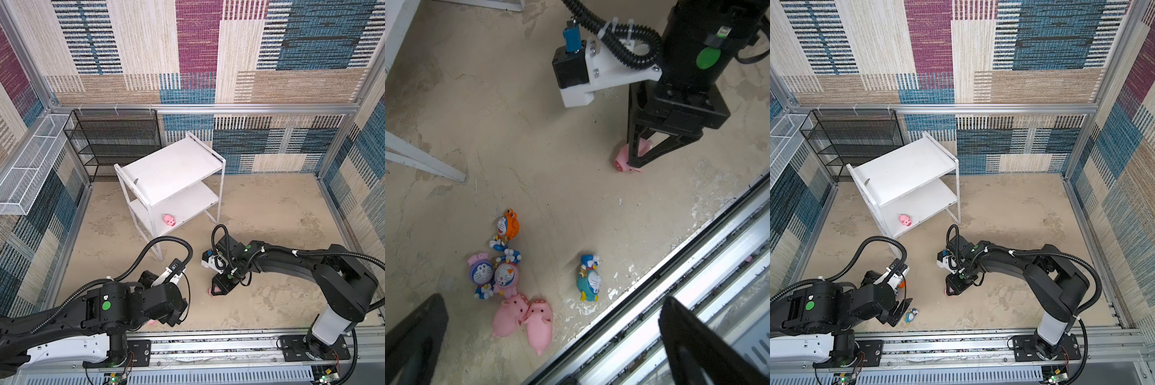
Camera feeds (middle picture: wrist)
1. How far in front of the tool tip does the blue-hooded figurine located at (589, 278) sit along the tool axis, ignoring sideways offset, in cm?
Still 11.5 centimeters.
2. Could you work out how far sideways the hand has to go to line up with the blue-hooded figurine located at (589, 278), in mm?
42 millimeters right or so.
